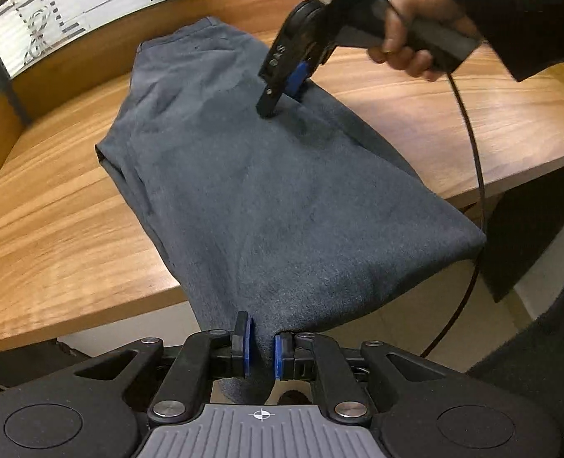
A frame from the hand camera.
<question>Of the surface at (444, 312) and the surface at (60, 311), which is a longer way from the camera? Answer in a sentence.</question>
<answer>Of the surface at (444, 312) and the surface at (60, 311), the one with the larger depth is the surface at (444, 312).</answer>
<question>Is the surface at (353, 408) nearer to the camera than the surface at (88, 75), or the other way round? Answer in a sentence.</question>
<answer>Out of the surface at (88, 75) and the surface at (353, 408), closest to the camera is the surface at (353, 408).</answer>
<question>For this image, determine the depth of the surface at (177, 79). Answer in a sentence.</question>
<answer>Looking through the camera, the surface at (177, 79) is about 39.7cm away.</answer>
